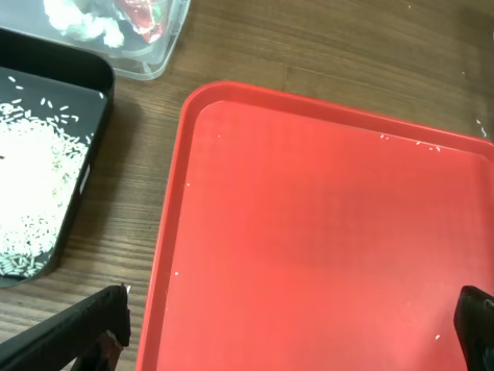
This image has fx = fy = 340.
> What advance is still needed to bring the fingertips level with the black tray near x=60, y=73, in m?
Approximately 0.228 meters.
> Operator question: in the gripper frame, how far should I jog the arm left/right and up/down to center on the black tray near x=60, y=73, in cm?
You'd move 19.9 centimeters to the left and 3.2 centimeters up.
